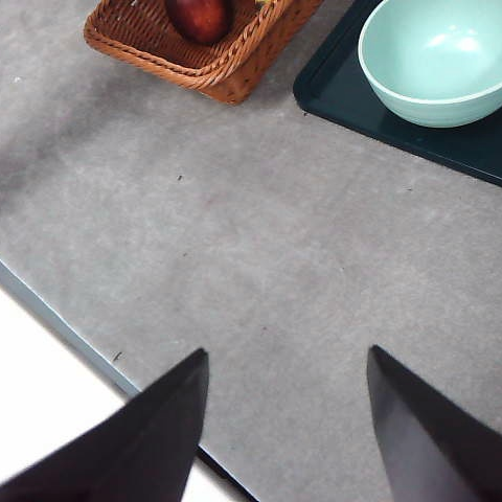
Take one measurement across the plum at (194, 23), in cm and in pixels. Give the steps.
True span ≈ 5.5 cm
Edges: (173, 23), (232, 23)
Apparent span = 232 - 173 = 59 px
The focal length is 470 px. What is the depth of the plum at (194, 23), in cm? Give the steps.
Depth = focal length × true span / apparent span = 470 × 5.5 / 59 = 43.8 cm
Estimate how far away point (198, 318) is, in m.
0.348
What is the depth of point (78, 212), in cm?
43.2
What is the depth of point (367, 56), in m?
0.331
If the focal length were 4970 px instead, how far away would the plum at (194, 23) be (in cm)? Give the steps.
Depth = focal length × true span / apparent span = 4970 × 5.5 / 59 = 463.3 cm
